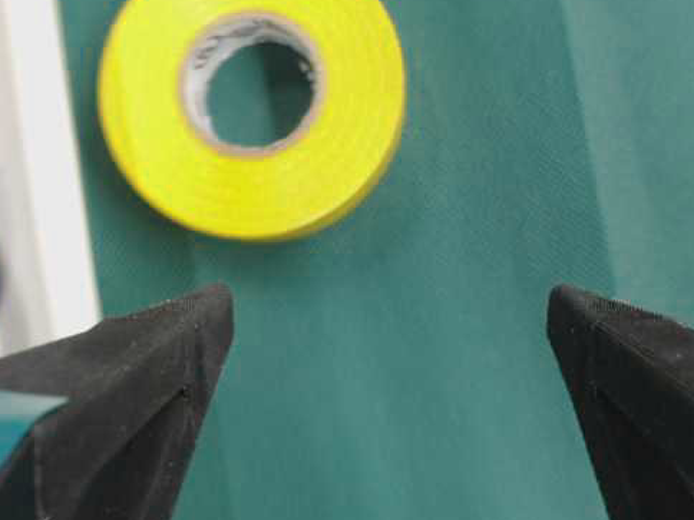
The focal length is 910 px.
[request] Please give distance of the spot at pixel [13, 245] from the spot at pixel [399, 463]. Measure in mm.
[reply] 113 mm
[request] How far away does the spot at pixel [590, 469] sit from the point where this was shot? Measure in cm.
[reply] 22.3 cm
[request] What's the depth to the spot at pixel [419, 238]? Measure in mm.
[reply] 232 mm
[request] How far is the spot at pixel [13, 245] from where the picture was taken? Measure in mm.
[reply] 235 mm
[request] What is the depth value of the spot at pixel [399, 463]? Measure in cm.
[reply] 22.7 cm
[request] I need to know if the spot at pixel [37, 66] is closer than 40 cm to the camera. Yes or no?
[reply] Yes
